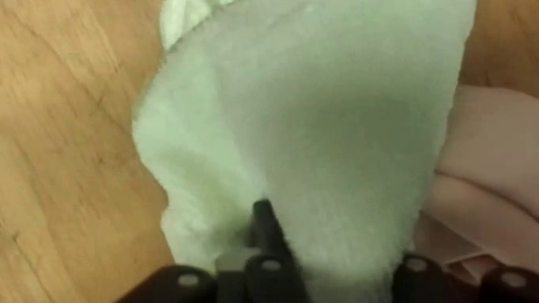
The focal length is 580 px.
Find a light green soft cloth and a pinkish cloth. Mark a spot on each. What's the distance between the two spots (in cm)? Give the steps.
Light green soft cloth: at (292, 110), depth ≈ 14.7 cm
Pinkish cloth: at (528, 208), depth ≈ 15.8 cm
Gap in the image plane ≈ 7.1 cm
Depth gap = 15.8 - 14.7 = 1.1 cm
Straight-line distance = √(gap in the image plane² + depth gap²) = √(7.1² + 1.1²) = 7.2 cm
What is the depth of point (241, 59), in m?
0.153
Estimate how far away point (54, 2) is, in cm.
21.9
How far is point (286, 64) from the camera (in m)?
0.149
